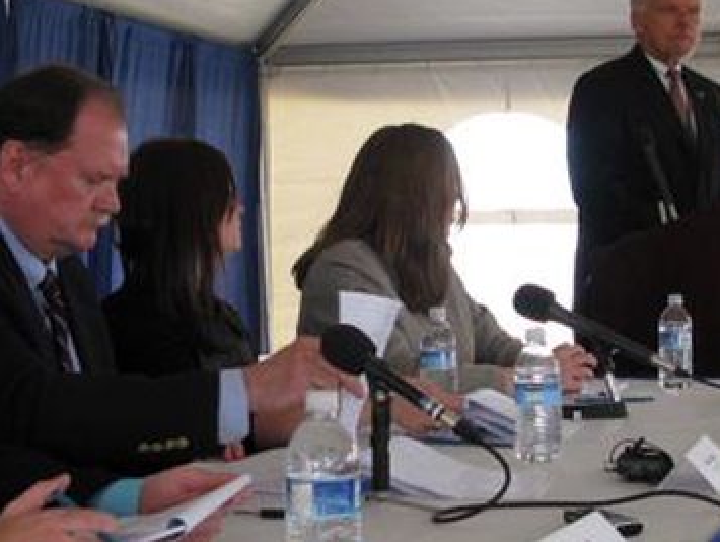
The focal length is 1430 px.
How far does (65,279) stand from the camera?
2.27 meters

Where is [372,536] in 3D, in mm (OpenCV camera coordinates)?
(13, 270, 1457)

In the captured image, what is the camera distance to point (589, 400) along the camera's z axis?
242 centimetres

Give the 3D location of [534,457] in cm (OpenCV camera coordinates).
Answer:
(24, 25, 193)

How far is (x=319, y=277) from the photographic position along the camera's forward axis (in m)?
2.67

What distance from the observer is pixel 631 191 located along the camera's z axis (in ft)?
11.4

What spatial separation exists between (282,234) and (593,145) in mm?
4207

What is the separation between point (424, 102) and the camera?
726cm

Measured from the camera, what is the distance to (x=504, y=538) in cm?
143

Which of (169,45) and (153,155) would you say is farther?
(169,45)

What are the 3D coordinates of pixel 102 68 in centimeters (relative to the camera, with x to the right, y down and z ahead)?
(-109, -86, 612)

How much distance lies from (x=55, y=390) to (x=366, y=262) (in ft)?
3.33

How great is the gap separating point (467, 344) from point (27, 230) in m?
1.17

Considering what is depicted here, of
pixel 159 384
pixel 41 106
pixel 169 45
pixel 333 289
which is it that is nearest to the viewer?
pixel 159 384

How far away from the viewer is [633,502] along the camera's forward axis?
1.58 m

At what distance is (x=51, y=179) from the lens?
6.67 ft

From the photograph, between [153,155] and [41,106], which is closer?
[41,106]

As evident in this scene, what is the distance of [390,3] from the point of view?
6680 mm

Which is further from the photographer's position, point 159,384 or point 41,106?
point 41,106

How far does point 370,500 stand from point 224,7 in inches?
202

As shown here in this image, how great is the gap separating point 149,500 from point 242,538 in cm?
18

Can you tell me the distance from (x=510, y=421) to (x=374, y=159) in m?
0.83

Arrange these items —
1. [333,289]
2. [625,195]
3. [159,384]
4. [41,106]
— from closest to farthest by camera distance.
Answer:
1. [159,384]
2. [41,106]
3. [333,289]
4. [625,195]
